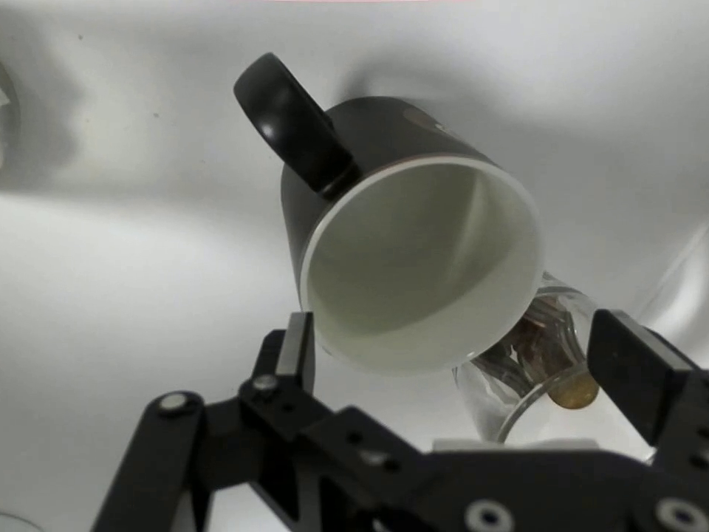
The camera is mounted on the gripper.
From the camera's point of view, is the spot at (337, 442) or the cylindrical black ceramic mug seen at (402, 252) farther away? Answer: the cylindrical black ceramic mug seen at (402, 252)
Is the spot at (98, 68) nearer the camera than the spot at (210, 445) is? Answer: no
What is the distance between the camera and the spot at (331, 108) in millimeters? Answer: 237 millimeters
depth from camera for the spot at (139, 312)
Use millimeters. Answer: 273 millimeters
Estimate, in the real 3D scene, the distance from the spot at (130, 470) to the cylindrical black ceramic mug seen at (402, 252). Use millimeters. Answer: 177 millimeters
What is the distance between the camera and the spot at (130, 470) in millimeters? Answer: 90 millimeters
